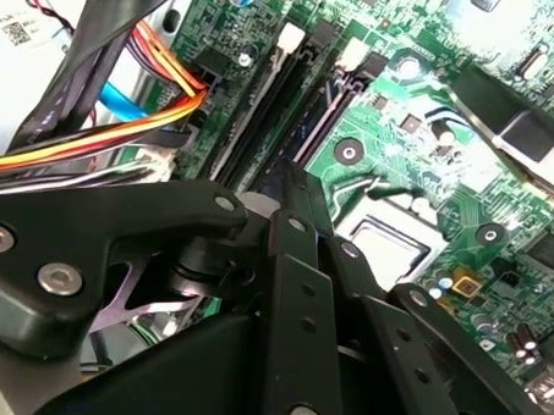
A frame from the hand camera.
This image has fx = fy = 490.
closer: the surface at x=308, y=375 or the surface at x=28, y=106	the surface at x=308, y=375
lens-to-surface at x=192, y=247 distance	0.11 m
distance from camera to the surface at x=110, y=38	0.11 m
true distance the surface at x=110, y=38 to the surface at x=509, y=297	0.21 m
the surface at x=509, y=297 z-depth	0.23 m
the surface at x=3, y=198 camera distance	0.08 m
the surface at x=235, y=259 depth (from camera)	0.11 m
